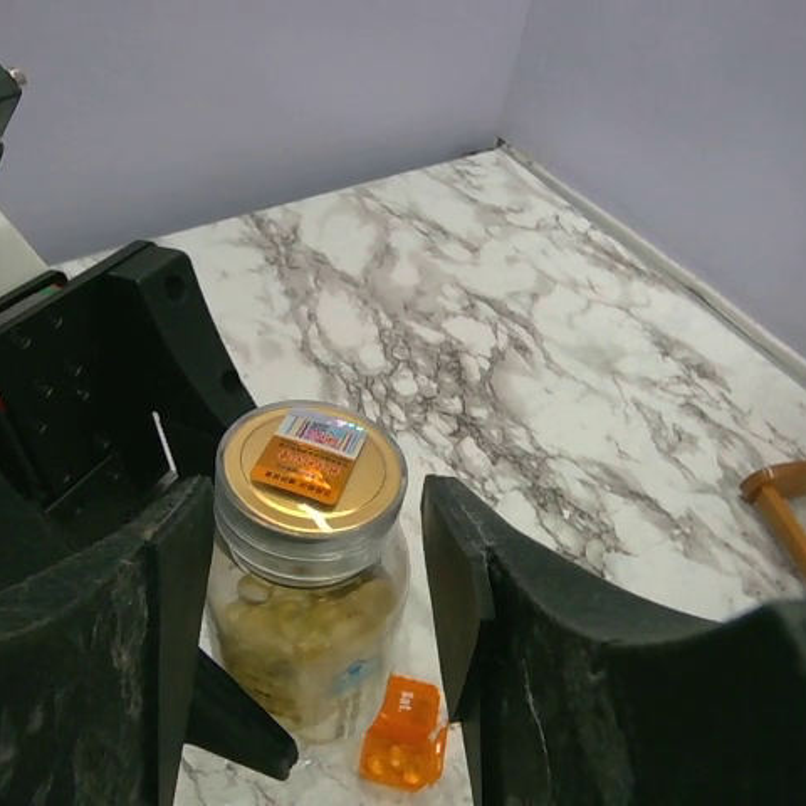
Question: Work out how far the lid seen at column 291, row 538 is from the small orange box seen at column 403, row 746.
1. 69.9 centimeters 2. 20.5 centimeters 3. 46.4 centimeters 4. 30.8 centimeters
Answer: 4. 30.8 centimeters

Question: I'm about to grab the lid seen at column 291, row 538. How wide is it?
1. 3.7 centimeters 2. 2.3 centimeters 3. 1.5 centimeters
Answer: 1. 3.7 centimeters

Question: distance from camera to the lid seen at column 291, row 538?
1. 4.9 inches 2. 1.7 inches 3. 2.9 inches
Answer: 1. 4.9 inches

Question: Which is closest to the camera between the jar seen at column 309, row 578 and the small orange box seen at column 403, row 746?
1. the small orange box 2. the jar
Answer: 2. the jar

